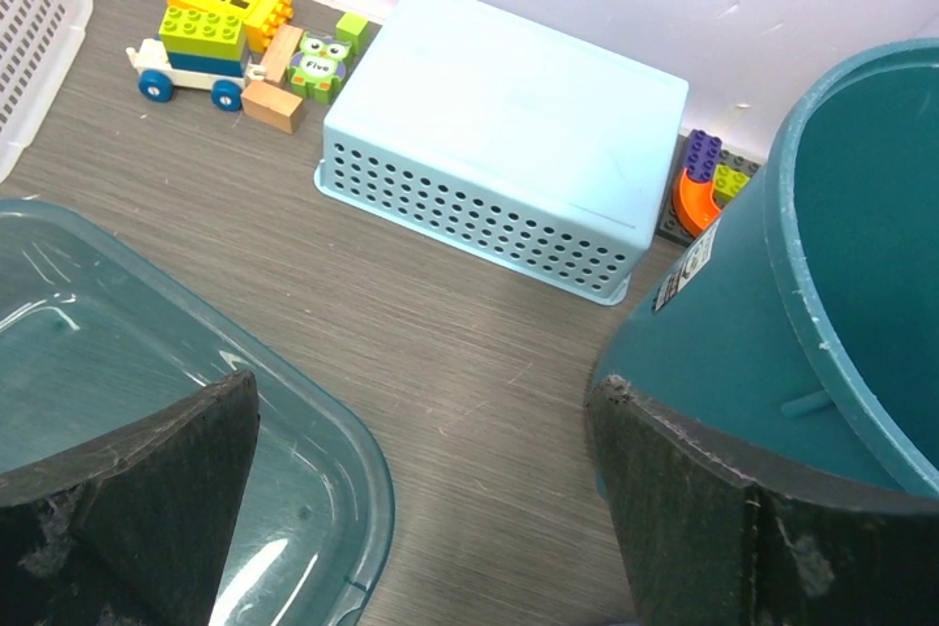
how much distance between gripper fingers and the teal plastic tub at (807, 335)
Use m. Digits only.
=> 0.133
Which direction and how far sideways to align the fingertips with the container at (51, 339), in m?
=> left: 0.283
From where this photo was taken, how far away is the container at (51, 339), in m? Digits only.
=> 0.418
